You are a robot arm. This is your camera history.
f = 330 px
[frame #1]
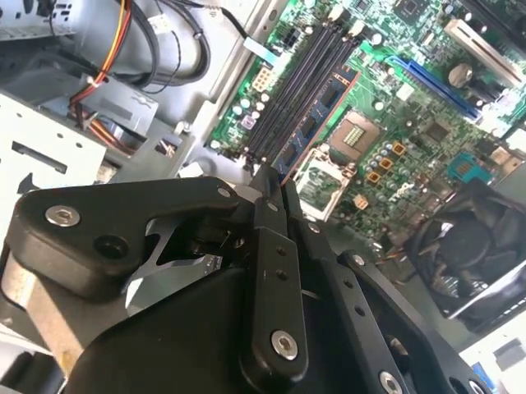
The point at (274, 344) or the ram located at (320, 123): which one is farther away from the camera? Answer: The ram located at (320, 123)
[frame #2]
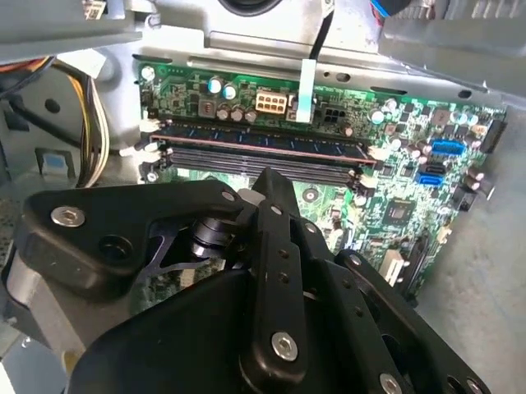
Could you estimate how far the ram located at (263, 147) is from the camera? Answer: ~194 mm
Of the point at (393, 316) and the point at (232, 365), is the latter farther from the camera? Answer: No
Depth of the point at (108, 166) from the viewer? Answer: ~246 mm
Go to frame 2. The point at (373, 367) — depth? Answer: ~66 mm
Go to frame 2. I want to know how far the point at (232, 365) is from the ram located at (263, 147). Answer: ~145 mm
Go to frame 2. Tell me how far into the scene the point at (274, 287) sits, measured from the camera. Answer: ~77 mm
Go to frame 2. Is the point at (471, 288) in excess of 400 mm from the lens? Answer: No
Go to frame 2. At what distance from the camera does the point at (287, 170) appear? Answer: ~230 mm
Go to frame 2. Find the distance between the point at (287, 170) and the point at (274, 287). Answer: ~159 mm
